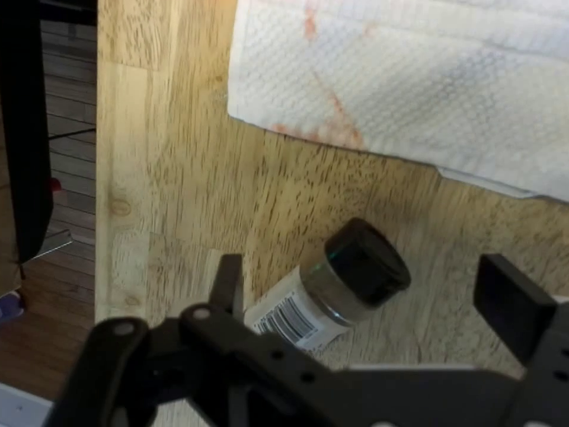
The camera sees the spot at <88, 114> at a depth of 130.6 cm.
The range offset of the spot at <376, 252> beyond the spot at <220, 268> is 7.2 cm.
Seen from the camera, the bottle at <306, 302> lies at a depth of 22.4 cm.
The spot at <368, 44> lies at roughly 21.5 cm from the camera.
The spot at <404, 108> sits 22.0 cm from the camera.
